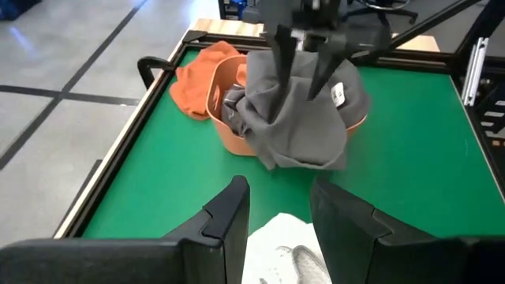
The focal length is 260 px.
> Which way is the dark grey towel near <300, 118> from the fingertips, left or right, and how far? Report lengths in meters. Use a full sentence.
Laterally, the dark grey towel near <300, 118> lies away from the gripper tips by 0.061 meters to the right.
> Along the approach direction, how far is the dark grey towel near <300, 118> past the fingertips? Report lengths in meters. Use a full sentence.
Ignoring sideways offset, the dark grey towel near <300, 118> is ahead of the fingertips along the gripper's pointing direction by 0.304 meters.
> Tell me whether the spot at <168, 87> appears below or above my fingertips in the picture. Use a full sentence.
In the picture, the spot at <168, 87> is above the fingertips.
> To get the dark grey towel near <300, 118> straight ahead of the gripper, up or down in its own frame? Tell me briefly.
You'd move down.
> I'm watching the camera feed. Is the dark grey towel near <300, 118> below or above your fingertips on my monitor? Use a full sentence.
The dark grey towel near <300, 118> appears above the fingertips in the image.
